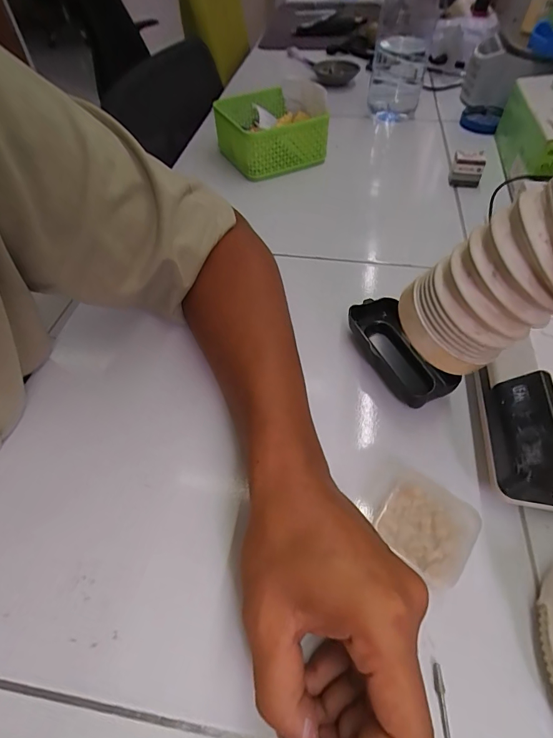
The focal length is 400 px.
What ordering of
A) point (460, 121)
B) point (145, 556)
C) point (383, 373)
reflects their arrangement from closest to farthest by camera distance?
point (145, 556)
point (383, 373)
point (460, 121)

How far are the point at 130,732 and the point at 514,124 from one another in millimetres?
774

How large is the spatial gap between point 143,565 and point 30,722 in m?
0.09

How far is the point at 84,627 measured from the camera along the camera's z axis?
23.7cm

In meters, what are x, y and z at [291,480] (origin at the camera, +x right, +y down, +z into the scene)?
(0.009, 0.064, 0.228)

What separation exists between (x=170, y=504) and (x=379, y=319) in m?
0.24

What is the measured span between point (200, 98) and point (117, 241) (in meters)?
1.04

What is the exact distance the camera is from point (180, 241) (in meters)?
0.30

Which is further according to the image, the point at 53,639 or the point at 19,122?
the point at 53,639

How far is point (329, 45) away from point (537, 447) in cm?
106.5

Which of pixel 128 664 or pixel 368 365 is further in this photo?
pixel 368 365

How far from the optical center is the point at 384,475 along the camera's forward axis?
29.1 centimetres

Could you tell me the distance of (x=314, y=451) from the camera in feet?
0.85

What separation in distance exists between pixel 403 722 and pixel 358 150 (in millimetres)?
752

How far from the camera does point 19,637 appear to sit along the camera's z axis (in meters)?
0.23

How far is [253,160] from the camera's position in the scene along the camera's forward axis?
1.756ft

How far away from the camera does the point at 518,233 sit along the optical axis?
16.7 cm

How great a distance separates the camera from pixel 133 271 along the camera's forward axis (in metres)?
0.29

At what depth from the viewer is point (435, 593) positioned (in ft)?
0.77

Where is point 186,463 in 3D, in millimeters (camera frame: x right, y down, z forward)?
(-67, 71, 299)

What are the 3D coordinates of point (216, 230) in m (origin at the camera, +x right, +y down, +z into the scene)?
(-0.049, -0.113, 0.326)

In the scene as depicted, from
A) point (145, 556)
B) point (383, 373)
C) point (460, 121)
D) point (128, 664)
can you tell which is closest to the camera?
point (128, 664)

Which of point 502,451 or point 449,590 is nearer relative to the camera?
point 449,590
